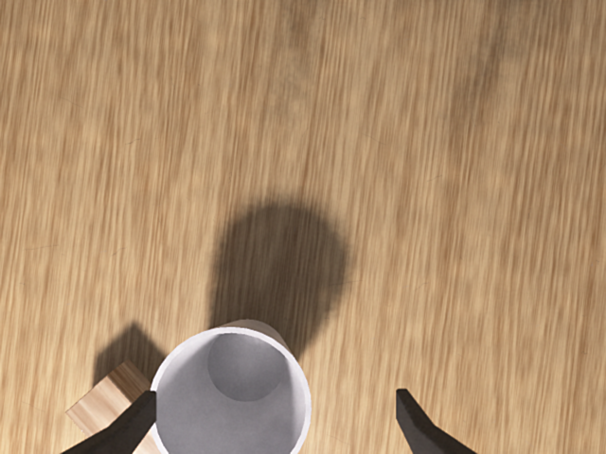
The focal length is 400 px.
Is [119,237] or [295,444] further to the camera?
[119,237]

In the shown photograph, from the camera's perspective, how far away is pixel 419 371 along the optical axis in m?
0.30

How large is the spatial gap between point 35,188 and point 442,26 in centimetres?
32.4

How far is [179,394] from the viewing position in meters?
0.25

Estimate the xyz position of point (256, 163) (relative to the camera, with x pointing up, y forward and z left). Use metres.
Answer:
(0.047, 0.298, 0.035)

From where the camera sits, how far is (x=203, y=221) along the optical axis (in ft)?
0.97

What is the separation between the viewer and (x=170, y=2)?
297 millimetres

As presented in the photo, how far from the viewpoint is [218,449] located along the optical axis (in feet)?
0.80

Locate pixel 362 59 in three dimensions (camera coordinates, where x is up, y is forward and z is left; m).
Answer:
(0.125, 0.300, -0.044)

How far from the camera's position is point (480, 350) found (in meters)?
0.30

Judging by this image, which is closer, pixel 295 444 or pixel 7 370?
pixel 295 444

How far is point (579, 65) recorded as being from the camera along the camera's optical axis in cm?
30.3

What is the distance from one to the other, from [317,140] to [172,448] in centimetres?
21.9

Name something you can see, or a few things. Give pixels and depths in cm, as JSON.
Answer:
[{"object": "cup", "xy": [232, 393], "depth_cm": 29.3}]

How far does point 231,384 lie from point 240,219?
120 millimetres

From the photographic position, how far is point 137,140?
0.972ft

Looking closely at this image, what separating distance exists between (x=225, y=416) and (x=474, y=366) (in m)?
0.18

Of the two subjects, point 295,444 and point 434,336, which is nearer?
point 295,444
